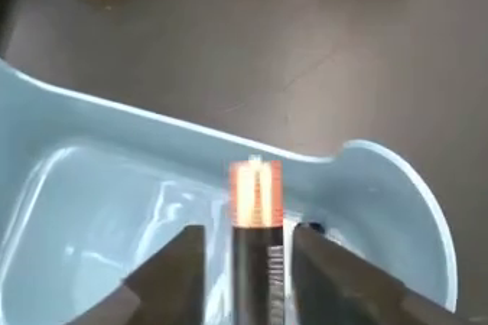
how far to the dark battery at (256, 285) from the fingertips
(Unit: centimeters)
Approximately 0.9 centimeters
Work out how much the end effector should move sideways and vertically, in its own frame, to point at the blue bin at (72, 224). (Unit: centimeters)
10.6 centimeters to the left and 9.5 centimeters down
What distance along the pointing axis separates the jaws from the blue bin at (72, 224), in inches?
Approximately 8.1 inches
